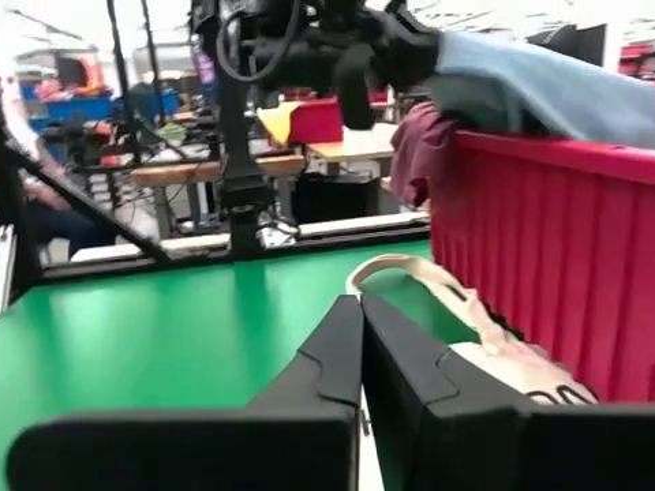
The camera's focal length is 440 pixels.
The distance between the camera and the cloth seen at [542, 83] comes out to 38.2 centimeters.
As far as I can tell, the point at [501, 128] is 44.5 centimeters from the camera.
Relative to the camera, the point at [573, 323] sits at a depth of 37.6 centimeters.
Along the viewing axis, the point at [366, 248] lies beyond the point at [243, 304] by 18.2 centimeters.
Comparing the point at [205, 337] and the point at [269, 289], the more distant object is the point at [269, 289].
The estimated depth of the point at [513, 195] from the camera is 42.7 centimeters.
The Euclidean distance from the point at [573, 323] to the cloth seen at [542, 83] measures 20.5 centimeters.
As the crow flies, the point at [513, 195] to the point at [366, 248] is 38.9 centimeters.
